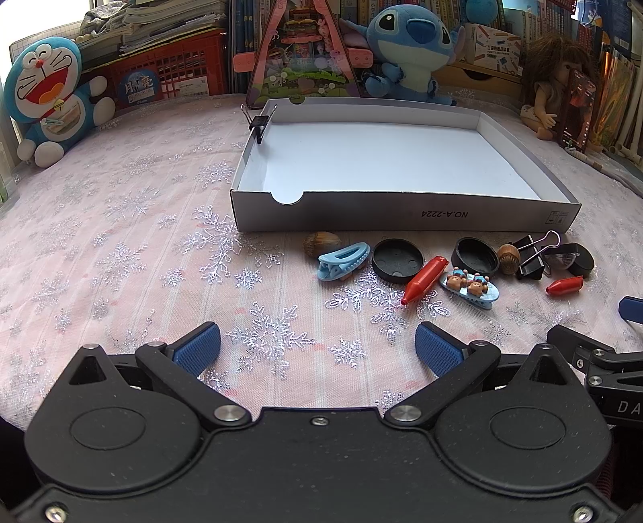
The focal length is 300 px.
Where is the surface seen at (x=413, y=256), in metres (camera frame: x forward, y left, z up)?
(0.188, -0.060, -0.001)

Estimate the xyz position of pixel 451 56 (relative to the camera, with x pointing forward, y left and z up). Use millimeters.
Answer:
(388, -221, 330)

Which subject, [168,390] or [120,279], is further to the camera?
[120,279]

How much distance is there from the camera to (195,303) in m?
0.16

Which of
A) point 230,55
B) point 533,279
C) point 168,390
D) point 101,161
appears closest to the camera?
point 168,390

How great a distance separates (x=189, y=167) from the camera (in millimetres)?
278

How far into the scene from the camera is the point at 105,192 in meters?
0.26

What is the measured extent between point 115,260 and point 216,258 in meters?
0.08

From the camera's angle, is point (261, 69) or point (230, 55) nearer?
point (261, 69)

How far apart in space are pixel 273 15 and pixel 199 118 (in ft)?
0.63

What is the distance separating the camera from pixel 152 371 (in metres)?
0.07

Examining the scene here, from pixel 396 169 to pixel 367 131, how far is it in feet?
0.31

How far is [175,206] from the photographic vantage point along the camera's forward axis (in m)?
0.23

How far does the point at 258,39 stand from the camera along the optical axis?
0.43 metres

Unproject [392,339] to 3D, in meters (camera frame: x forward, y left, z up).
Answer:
(0.148, -0.037, -0.044)

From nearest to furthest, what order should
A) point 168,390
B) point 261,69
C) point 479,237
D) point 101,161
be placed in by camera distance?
point 168,390 < point 479,237 < point 101,161 < point 261,69

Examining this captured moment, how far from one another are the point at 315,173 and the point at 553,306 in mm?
222

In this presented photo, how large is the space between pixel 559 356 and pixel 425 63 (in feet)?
1.52

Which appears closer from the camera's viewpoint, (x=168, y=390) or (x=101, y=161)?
(x=168, y=390)

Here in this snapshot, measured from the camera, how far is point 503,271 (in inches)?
7.05

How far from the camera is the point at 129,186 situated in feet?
0.86

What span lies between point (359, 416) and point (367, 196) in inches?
5.81

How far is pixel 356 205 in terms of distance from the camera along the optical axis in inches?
7.54
